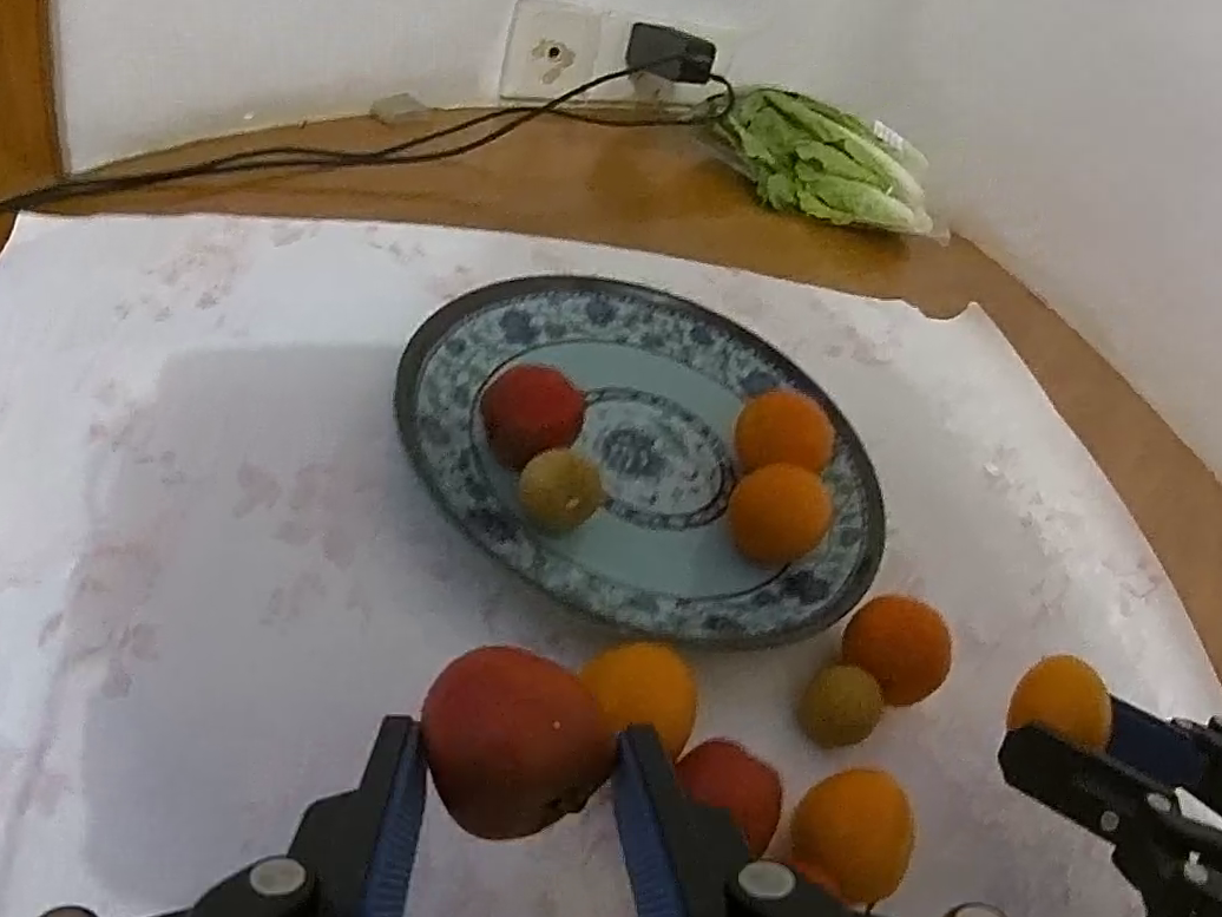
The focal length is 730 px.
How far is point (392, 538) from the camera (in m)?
0.209
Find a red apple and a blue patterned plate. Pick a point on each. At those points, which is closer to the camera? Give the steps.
Red apple: pixel (514, 738), depth ≈ 10.6 cm
Blue patterned plate: pixel (827, 575), depth ≈ 21.9 cm
Depths: 10.6 < 21.9
Answer: red apple
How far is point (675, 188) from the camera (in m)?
0.451
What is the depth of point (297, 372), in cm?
24.7
